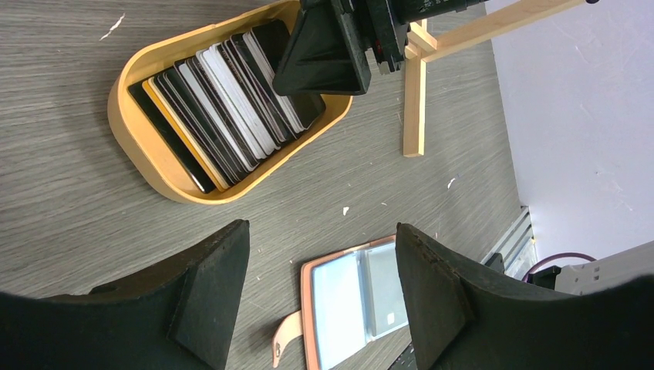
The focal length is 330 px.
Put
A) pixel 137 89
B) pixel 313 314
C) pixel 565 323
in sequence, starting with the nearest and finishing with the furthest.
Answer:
pixel 565 323
pixel 137 89
pixel 313 314

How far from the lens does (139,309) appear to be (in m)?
0.061

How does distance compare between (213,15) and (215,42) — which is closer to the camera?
(215,42)

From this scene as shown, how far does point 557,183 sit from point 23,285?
81.3 cm

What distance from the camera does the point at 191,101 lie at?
0.723ft

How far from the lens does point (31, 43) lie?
0.183 m

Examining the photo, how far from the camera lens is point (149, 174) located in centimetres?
19.8

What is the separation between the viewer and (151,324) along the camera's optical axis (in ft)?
0.216

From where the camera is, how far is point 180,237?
0.757ft

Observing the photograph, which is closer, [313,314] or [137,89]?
[137,89]

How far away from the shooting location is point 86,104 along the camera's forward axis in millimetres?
198

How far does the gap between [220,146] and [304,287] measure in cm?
14.0

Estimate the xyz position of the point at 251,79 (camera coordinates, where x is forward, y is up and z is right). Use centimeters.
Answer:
(24.9, 8.1, -5.7)

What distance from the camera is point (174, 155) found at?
226 mm

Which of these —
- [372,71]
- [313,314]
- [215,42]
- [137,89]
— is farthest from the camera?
[372,71]

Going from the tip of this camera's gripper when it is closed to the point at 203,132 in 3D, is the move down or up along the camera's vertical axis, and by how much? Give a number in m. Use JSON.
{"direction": "up", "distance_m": 0.055}

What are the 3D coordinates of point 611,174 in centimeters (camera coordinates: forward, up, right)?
(61.4, 2.4, 53.1)

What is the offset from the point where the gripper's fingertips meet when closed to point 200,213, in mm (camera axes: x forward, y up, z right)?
(93, -2, -89)

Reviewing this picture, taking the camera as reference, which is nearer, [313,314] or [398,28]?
[398,28]

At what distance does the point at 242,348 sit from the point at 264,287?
0.048m

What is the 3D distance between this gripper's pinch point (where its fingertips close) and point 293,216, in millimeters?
151

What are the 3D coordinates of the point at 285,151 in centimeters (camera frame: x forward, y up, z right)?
(26.0, 2.8, -3.2)

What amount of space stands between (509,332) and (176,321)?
0.227 ft

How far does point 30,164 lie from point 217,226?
0.114 m

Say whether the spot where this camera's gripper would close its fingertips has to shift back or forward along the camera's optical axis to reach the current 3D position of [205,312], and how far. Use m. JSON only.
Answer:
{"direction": "back", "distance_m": 0.055}

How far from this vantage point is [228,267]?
116 mm

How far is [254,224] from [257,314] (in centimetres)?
7.2
